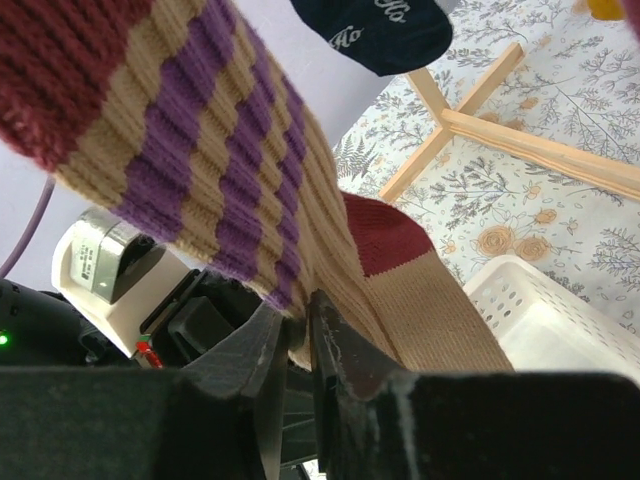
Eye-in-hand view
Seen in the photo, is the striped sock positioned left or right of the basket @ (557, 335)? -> left
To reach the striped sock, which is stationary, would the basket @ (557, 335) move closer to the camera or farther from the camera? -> closer
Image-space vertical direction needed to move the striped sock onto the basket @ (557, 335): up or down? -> down
